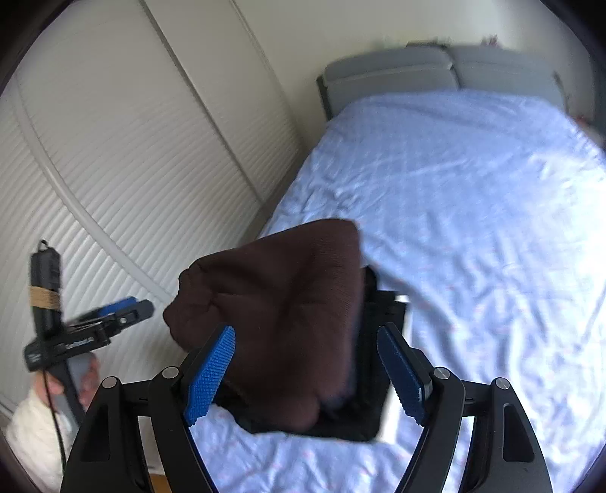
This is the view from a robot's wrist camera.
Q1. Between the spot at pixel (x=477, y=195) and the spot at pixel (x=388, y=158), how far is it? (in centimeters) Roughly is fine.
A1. 36 centimeters

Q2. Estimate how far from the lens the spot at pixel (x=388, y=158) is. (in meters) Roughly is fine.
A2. 0.73 meters

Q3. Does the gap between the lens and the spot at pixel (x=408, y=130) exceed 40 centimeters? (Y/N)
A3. Y

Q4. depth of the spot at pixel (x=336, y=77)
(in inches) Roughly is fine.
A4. 49 inches

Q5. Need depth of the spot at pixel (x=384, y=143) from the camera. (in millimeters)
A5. 827 millimeters

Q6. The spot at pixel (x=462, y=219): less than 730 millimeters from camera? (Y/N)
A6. Y

